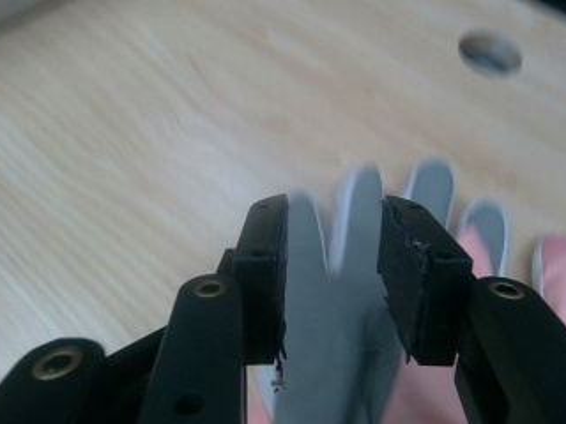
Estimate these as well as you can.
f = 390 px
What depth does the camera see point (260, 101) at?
Around 25.9cm
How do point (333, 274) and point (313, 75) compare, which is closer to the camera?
Point (333, 274)
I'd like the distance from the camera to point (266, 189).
Around 22.7cm
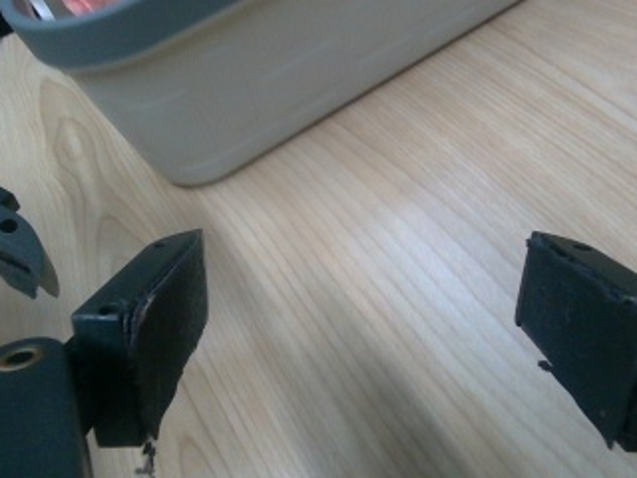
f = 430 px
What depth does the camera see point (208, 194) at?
Around 20.3cm
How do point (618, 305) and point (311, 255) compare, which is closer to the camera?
Point (618, 305)
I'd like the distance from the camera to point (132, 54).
Around 13.8cm
